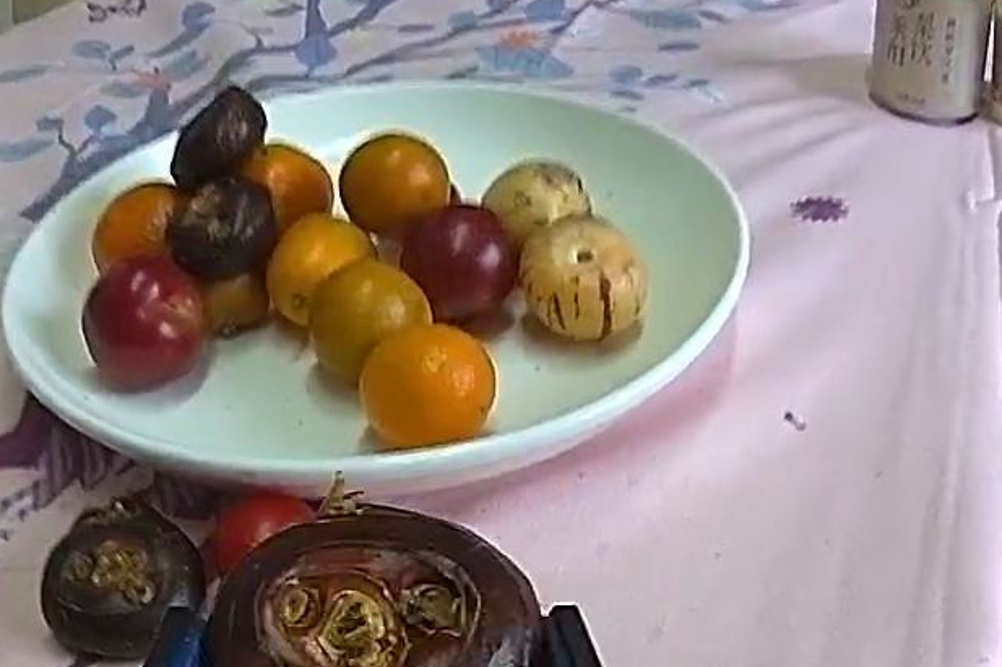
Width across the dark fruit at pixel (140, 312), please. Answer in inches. About 1.5 inches
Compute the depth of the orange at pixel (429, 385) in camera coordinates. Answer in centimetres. About 26.5 centimetres
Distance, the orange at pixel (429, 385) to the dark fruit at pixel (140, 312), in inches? About 3.8 inches
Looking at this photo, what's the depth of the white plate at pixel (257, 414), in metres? About 0.305 metres
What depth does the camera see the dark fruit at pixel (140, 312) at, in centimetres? About 30.1 centimetres
